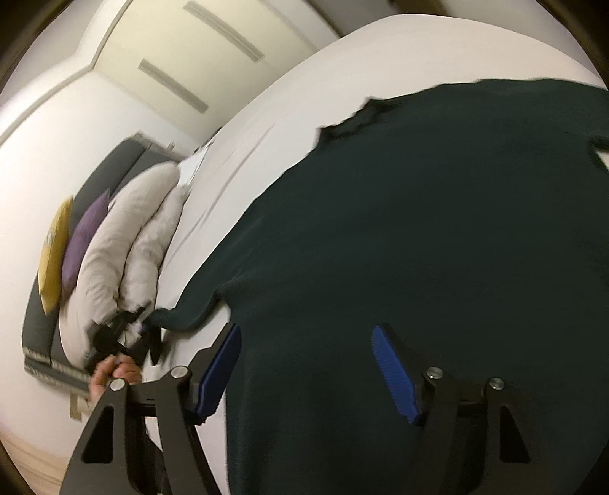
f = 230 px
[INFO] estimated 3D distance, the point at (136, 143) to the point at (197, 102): 0.90 meters
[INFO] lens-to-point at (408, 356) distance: 0.08 meters
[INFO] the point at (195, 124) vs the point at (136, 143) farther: the point at (195, 124)
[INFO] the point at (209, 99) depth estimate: 1.89 meters
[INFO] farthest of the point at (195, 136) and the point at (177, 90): the point at (195, 136)
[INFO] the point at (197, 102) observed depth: 1.91 meters
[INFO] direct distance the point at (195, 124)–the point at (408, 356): 2.98 meters
